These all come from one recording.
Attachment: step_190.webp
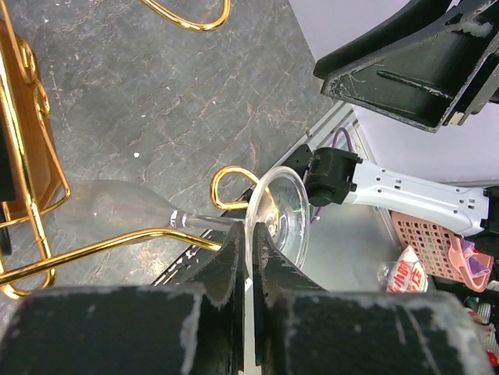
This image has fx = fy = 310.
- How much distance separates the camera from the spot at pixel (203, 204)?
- 46.6 centimeters.
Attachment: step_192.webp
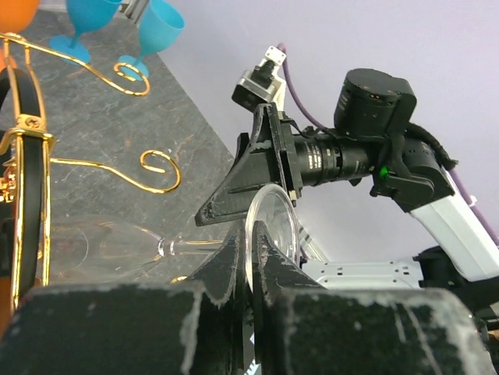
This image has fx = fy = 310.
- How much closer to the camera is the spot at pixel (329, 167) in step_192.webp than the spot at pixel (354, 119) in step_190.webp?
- 44.6 centimeters.
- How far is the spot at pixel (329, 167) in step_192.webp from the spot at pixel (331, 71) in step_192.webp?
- 45.0 centimeters.
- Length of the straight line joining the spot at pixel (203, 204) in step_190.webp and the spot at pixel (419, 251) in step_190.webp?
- 67.0 centimeters.
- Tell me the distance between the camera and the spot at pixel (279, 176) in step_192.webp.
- 28.0 centimeters.
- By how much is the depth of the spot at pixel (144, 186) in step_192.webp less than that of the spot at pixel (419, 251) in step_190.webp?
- 27.0 centimeters.
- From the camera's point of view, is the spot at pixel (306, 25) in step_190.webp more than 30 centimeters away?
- Yes.
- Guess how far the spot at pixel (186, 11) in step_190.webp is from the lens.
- 46.4 centimeters.
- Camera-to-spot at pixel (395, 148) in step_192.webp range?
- 31.7 centimeters.
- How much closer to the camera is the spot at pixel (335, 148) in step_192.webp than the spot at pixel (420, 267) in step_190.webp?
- 51.6 centimeters.
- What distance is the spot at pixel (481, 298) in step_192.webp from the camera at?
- 41.5 centimeters.
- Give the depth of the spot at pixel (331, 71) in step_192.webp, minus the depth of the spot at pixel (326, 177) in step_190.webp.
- 22.7 centimeters.
